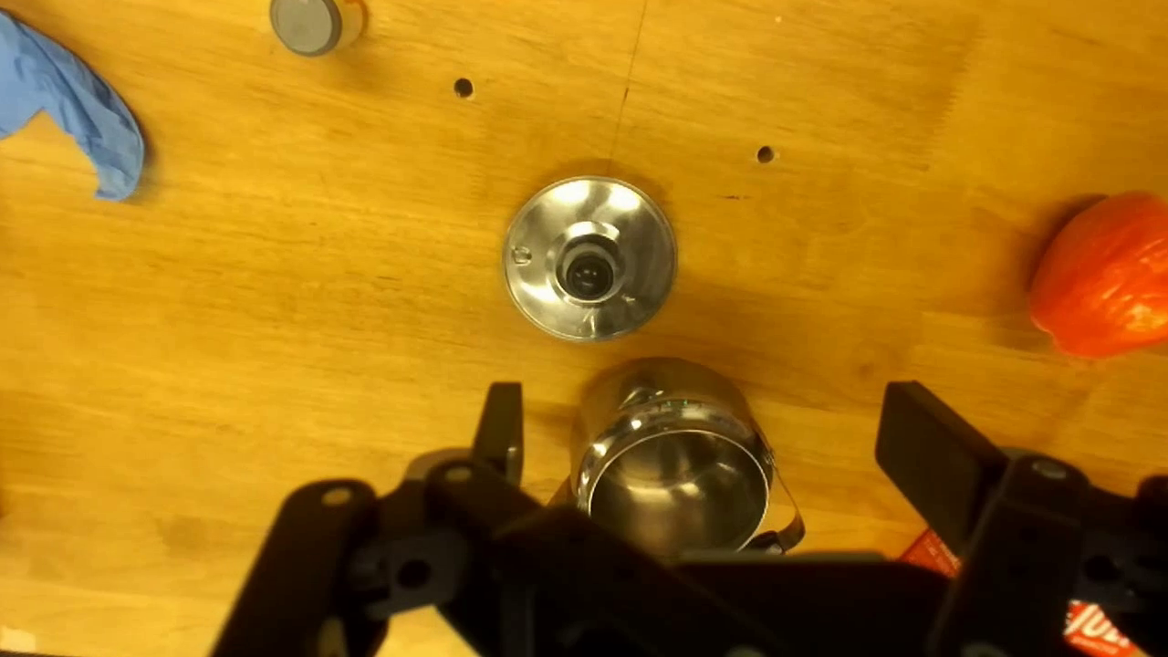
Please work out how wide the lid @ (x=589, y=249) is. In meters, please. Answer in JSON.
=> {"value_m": 0.095}
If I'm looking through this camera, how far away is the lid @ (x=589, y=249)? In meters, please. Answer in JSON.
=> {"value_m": 0.355}
